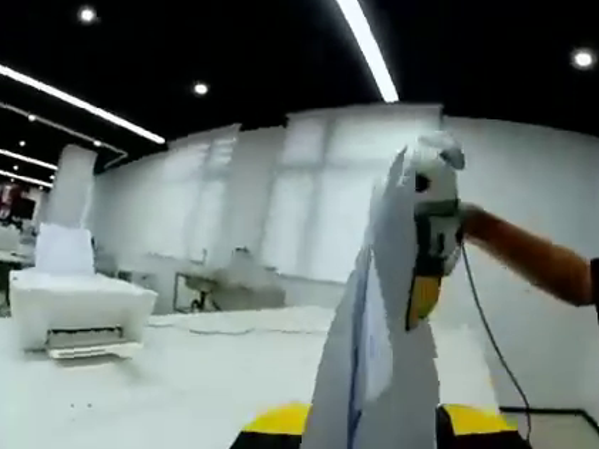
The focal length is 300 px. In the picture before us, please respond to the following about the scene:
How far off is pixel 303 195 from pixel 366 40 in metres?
1.602

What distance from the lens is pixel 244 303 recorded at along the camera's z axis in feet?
8.536

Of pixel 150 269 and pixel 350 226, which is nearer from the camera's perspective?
pixel 350 226

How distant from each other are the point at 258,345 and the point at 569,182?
2602 millimetres

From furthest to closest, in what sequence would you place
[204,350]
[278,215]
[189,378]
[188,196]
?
[188,196], [278,215], [204,350], [189,378]

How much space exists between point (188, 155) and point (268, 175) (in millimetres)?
1614

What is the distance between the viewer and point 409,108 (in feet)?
8.827

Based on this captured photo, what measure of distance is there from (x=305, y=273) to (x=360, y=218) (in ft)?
2.372

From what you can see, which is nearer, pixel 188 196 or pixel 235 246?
pixel 235 246

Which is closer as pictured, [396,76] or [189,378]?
[189,378]

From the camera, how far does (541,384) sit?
1496mm

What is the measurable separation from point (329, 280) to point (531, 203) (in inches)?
74.10

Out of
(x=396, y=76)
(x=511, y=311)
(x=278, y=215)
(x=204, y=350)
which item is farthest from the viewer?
(x=278, y=215)

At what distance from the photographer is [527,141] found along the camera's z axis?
6.563 ft

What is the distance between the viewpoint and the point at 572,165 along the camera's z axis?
1.734 metres

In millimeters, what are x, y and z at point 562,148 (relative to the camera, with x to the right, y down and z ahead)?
(2194, -786, 1809)

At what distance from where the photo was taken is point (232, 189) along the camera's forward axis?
346.0 centimetres

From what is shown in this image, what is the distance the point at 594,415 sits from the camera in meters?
1.043

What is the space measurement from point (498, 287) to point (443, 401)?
6.071 feet

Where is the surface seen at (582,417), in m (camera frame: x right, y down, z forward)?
(2.177, 1.505, 1.182)

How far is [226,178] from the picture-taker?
11.667 ft

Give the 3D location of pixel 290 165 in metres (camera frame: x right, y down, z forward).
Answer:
(-0.105, -0.622, 3.150)

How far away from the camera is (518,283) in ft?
5.937
